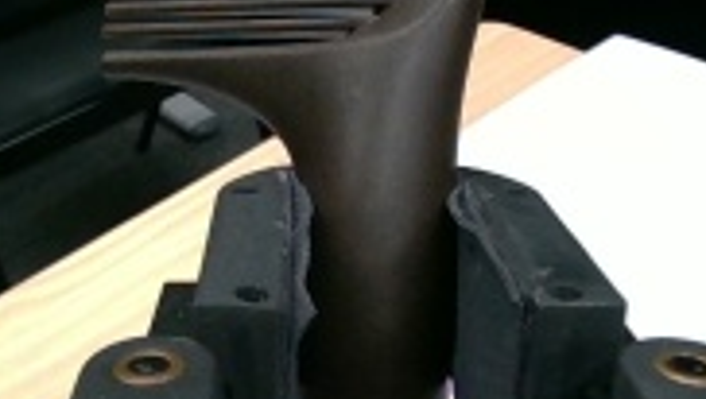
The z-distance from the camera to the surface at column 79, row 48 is 101.4 centimetres.
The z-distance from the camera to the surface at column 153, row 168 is 155.2 centimetres.
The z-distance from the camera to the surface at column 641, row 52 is 52.8 centimetres.
